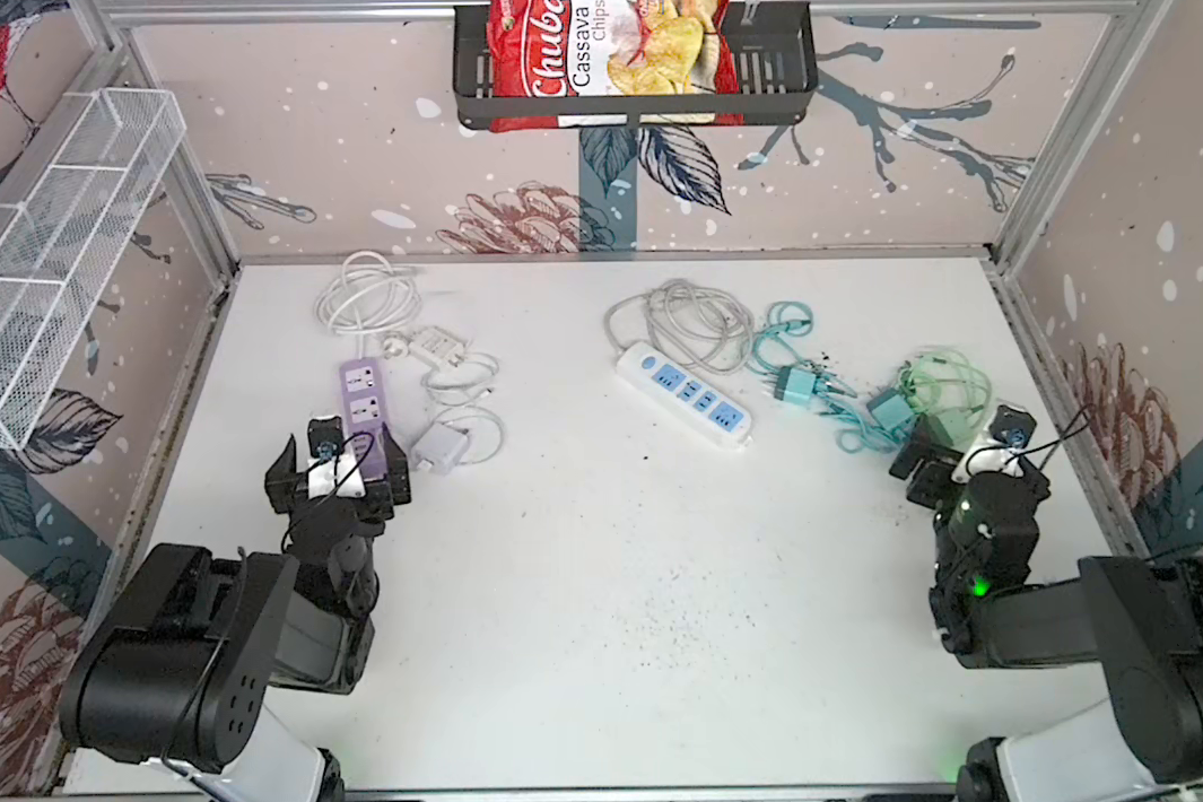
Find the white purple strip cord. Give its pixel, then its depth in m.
(377, 297), 1.187 m
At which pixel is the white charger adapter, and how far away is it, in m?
(438, 341), 1.111 m
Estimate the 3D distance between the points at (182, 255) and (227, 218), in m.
0.087
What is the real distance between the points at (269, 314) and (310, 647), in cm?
66.1
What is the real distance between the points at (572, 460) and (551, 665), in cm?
24.4
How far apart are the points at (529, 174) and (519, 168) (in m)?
0.017
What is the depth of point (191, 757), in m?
0.457
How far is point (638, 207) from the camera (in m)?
1.240
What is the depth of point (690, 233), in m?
1.272
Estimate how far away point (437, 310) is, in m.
1.188
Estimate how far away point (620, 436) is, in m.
1.041
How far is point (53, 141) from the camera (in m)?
0.861
